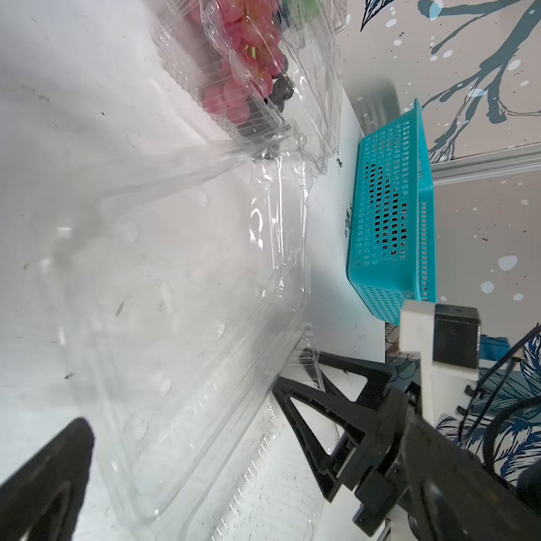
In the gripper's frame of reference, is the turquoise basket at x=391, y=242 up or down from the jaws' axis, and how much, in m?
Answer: It's 0.116m down in the gripper's frame.
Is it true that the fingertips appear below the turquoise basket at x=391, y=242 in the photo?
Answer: Yes.
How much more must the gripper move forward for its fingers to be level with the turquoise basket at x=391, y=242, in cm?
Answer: 36.2cm in the pointing direction.
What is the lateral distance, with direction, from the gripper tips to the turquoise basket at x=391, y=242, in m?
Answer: Roughly 0.215m right for the turquoise basket at x=391, y=242.
